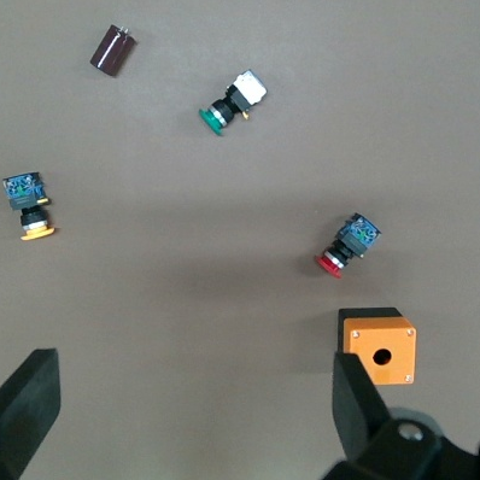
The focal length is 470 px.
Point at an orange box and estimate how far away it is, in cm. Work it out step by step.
Position in the image: (376, 334)
Edge pixels: (339, 346), (415, 346)
Span in pixels = 415 − 339 = 76 px
Physical span ≈ 8.8 cm
Depth = focal length × physical span / span in pixels = 470 × 8.8 / 76 = 54.4 cm
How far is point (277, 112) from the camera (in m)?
0.562
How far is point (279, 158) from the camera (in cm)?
57.1
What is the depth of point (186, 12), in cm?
54.4
